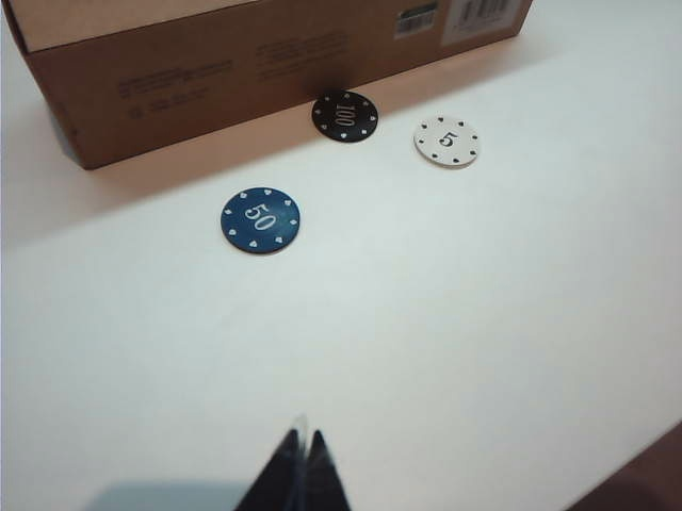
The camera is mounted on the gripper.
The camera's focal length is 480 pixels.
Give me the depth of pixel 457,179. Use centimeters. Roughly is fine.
27 cm

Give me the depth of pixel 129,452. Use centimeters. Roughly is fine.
18 cm

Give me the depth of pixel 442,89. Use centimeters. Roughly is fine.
30 cm

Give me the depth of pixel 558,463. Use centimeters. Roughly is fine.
20 cm

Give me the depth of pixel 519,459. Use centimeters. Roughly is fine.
20 cm

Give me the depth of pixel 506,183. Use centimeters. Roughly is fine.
27 cm

